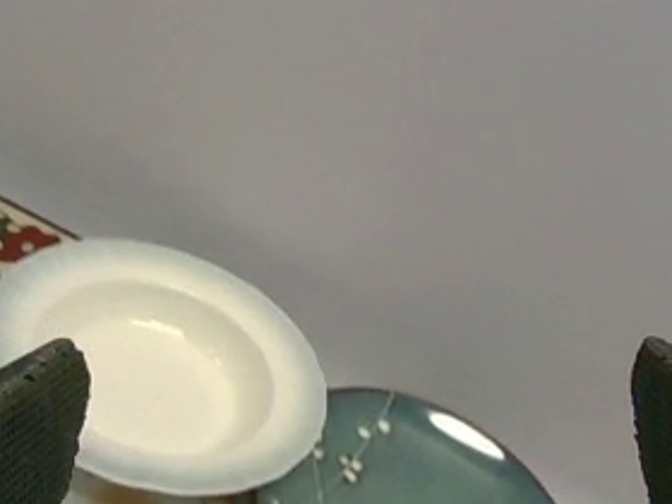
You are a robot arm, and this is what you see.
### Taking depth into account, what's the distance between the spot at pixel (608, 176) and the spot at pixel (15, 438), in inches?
Roughly 20 inches.

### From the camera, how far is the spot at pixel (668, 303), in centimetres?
About 61 centimetres from the camera.

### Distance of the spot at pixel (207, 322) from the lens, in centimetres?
Roughly 62 centimetres from the viewpoint.

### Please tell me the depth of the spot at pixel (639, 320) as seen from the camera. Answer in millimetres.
I'd estimate 617 millimetres.

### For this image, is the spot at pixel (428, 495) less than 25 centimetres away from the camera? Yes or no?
No.

